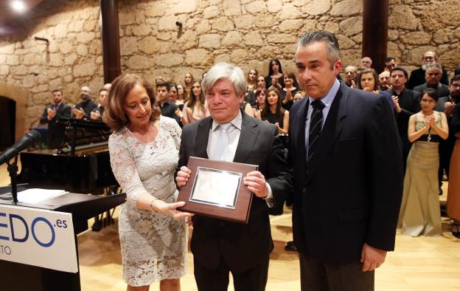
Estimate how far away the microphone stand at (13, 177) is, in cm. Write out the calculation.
Endpoints: (13, 157), (15, 203)
True size ≈ 18.6 cm
Size in pixels = √((15 − 13)² + (203 − 157)²) = 46 px
Focal length ≈ 370 px
Depth = focal length × true size / size in pixels = 370 × 18.6 / 46 = 149.6 cm
